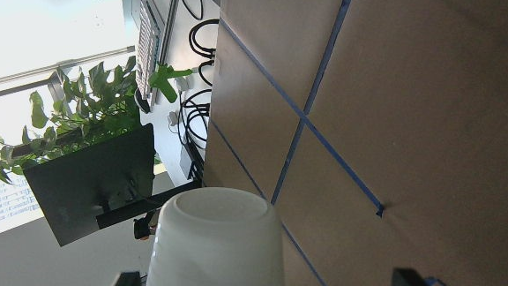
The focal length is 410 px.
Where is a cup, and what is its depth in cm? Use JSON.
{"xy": [214, 264], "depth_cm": 16.6}
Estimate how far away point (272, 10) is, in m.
0.54
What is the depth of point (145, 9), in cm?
116.7
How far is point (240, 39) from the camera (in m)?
0.64
